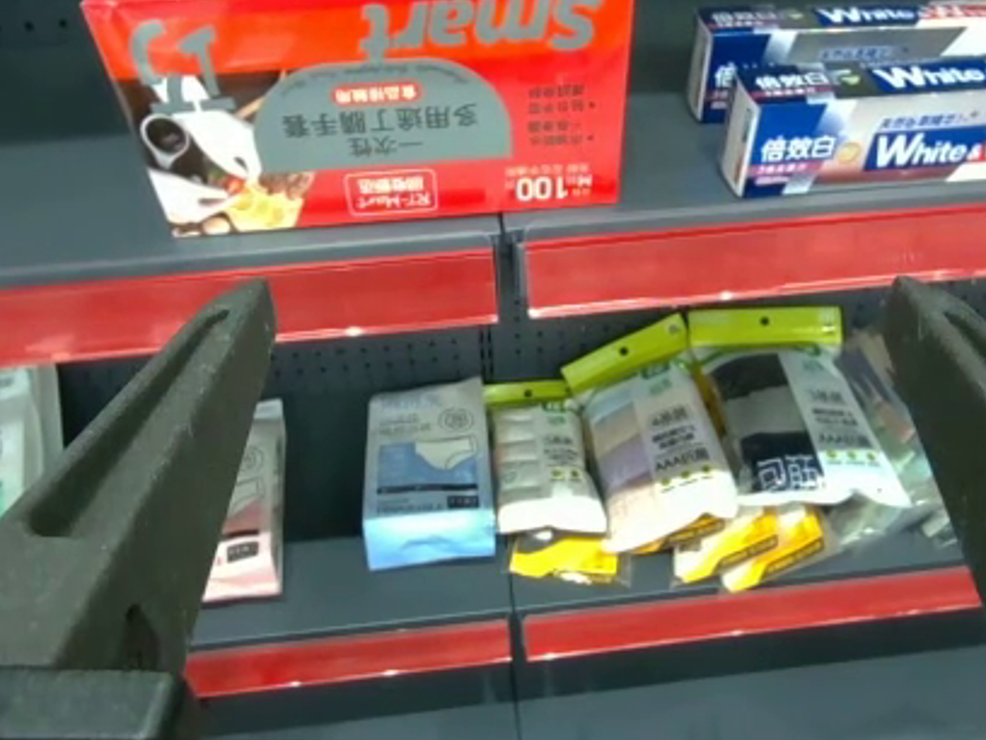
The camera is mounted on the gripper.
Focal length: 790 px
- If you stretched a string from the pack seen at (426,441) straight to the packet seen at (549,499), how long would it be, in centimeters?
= 13.8
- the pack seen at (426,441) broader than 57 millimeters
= yep
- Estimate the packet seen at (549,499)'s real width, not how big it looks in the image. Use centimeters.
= 9.1
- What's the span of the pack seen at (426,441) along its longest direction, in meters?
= 0.179
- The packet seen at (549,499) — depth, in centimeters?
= 77.1
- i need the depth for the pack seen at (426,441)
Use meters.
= 0.798
